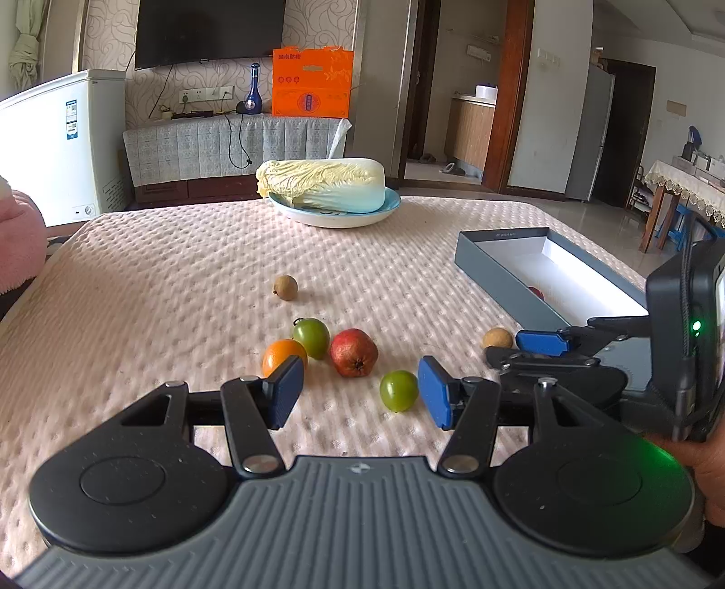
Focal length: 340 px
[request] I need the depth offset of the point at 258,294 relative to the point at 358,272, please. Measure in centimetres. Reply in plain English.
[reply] Just about -5.5 centimetres.
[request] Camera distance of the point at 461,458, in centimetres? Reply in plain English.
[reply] Somewhere near 6.1 centimetres.
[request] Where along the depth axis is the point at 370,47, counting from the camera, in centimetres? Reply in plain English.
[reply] Estimated at 177.1 centimetres.
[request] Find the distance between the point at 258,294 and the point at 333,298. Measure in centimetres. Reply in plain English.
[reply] Straight line: 7.4 centimetres.
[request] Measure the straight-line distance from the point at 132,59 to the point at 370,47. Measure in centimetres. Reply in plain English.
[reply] 152.9 centimetres
